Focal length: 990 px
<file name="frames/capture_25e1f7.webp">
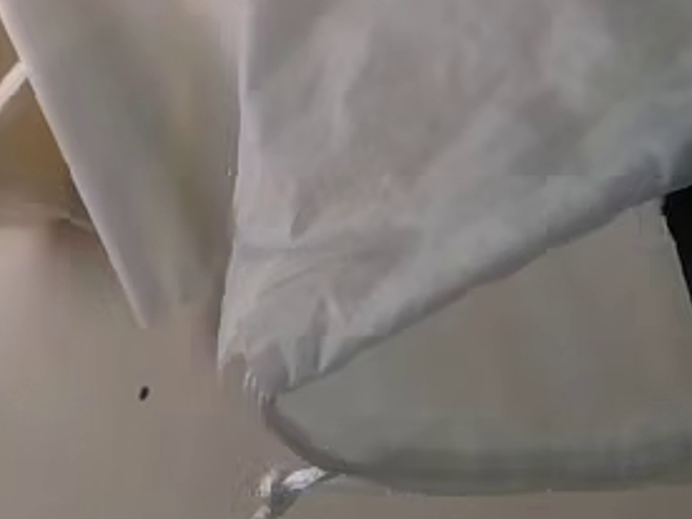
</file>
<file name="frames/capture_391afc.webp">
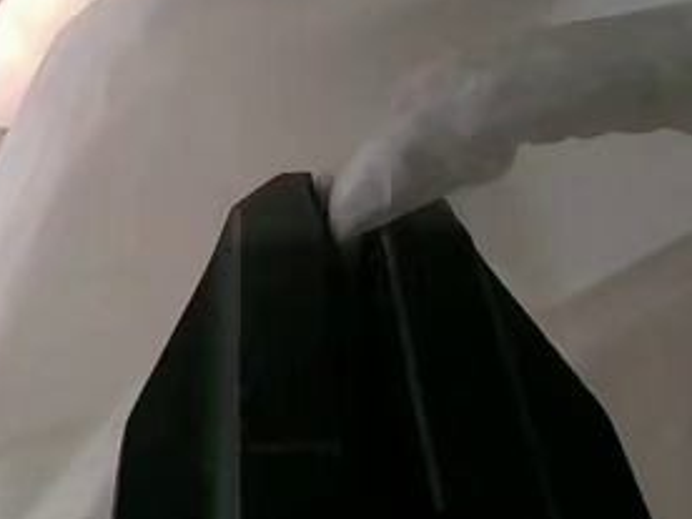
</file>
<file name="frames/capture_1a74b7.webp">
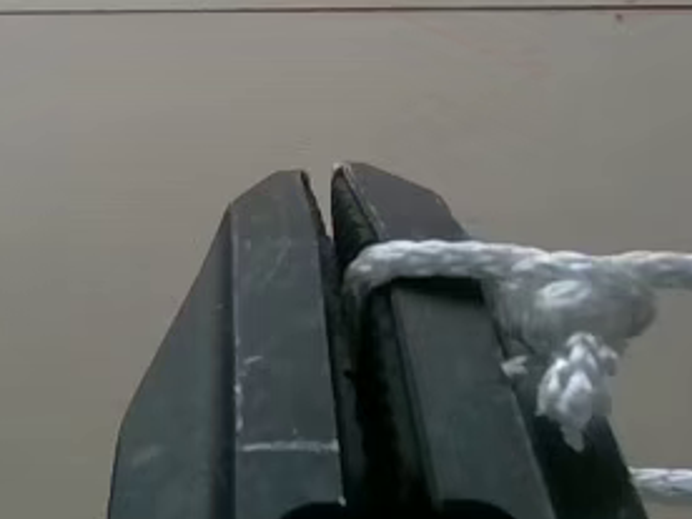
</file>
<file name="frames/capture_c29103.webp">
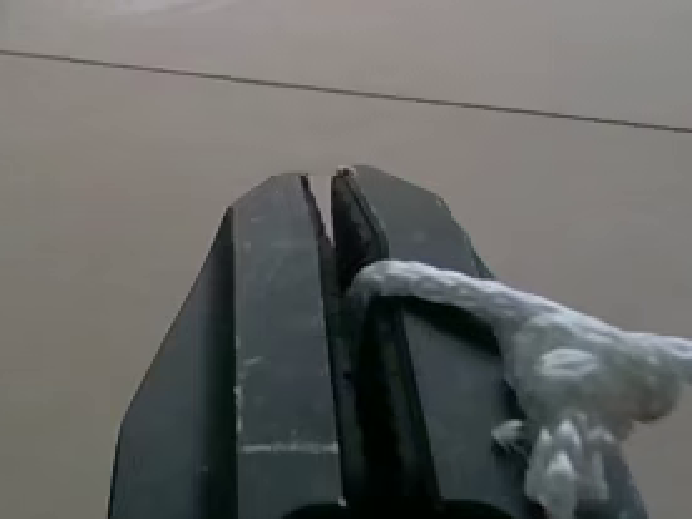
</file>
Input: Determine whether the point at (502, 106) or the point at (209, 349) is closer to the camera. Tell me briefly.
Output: The point at (209, 349), by the look of it.
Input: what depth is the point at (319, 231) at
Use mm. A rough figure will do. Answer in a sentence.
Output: It's roughly 83 millimeters from the lens.
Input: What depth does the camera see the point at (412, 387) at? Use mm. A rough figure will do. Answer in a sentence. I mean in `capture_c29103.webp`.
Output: I'd estimate 66 millimeters.
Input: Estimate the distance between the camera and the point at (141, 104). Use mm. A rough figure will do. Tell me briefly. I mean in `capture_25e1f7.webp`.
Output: Looks like 249 millimeters.
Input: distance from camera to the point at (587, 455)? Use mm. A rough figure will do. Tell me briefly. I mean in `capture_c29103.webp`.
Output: Around 64 millimeters.
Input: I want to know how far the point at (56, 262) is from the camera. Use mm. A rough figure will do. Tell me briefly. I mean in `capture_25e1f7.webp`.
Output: 384 millimeters.
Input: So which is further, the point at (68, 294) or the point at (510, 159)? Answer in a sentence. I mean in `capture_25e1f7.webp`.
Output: I'd go with the point at (68, 294).
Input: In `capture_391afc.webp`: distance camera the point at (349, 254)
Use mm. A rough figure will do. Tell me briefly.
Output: 79 millimeters or so.
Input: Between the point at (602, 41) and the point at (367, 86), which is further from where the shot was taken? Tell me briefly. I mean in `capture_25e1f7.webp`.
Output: The point at (367, 86).
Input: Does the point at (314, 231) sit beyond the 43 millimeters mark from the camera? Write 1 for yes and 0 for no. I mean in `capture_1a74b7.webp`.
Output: 1
